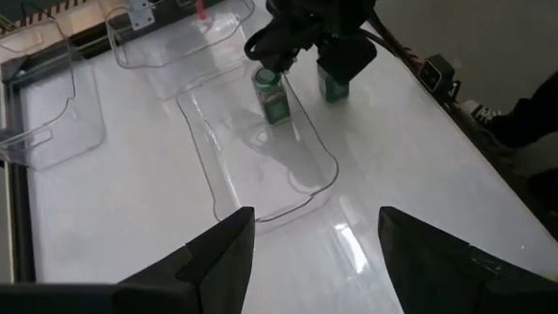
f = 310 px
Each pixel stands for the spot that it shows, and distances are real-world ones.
A straight line from the point at (104, 228) to the point at (205, 25) would be 46.2 cm long.
In this image, the depth of the point at (218, 184) is roughly 52.2 cm.
In camera coordinates, the point at (104, 228) has a depth of 51.9 cm.
The point at (102, 75) is at a depth of 67.3 cm.
The depth of the point at (166, 12) is 69.6 cm.
